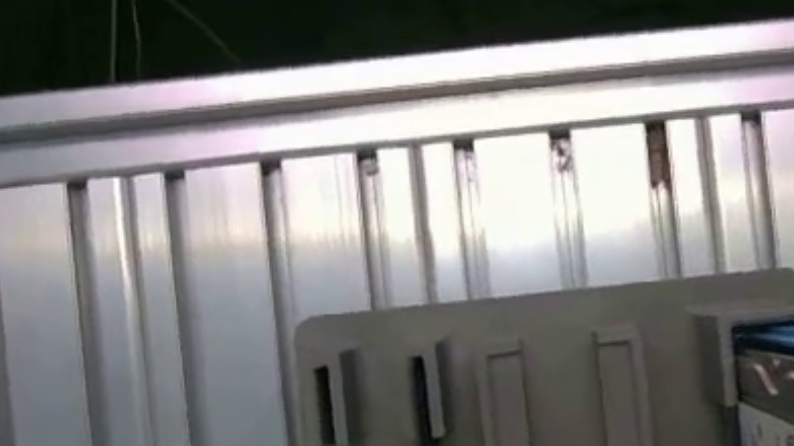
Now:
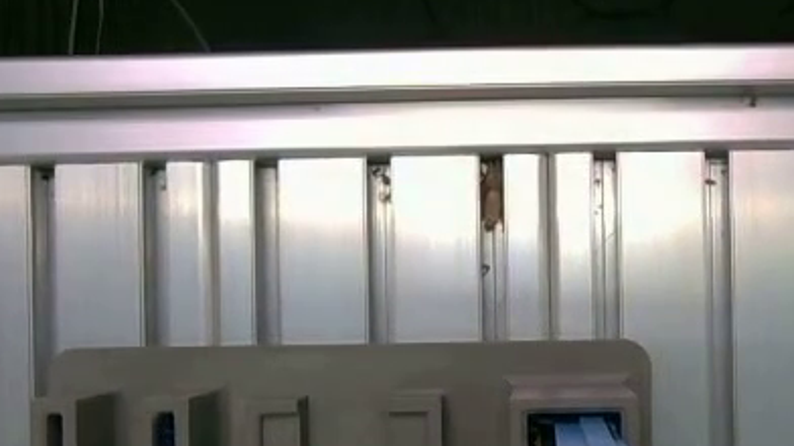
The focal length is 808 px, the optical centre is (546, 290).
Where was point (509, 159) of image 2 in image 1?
[670, 124]
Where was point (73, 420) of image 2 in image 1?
[339, 370]
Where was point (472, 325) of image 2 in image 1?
[652, 268]
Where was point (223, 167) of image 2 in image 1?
[426, 150]
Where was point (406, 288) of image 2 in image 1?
[593, 242]
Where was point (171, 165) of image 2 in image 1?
[381, 152]
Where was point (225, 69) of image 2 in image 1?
[422, 67]
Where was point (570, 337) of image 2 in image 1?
[738, 270]
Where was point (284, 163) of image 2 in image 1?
[478, 143]
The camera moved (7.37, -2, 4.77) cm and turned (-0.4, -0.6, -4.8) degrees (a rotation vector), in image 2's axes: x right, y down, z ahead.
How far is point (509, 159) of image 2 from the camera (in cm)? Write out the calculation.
Same point in image 1: (670, 124)
Lens distortion: small
With the camera's turn undone = (670, 124) rotated by (0.4, 0.6, 4.8) degrees = (693, 129)
Parallax in x = 693 - 509 = 184 px
Pixels from centre = 693 - 546 = 147 px
Depth = (focal length × move right - pixels from centre × move ahead) / parallax = (808 × 7.37 - 147 × 4.77) / 184 = (5954.96 - 701.19) / 184 = 5253.77 / 184 = 28.6 cm
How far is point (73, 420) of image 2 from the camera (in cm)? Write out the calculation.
Same point in image 1: (339, 370)
Lens distortion: small
With the camera's turn undone = (339, 370) rotated by (0.4, 0.6, 4.8) degrees = (342, 347)
Parallax in x = 342 - 73 = 269 px
Pixels from centre = 342 - 546 = -204 px
Depth = (focal length × move right - pixels from centre × move ahead) / parallax = (808 × 7.37 - (-204) × 4.77) / 269 = (5954.96 - (-973.08)) / 269 = 6928.04 / 269 = 25.8 cm
